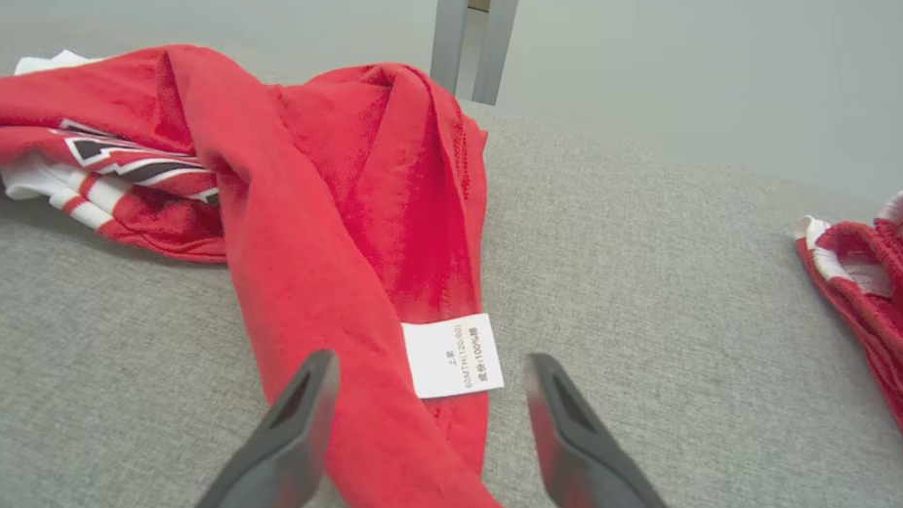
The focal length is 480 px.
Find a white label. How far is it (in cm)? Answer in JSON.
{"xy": [454, 358], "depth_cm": 16.0}
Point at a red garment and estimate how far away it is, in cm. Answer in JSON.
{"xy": [341, 154], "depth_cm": 18.3}
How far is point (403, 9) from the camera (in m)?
0.605
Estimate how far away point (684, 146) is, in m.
0.611
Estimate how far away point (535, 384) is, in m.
0.100
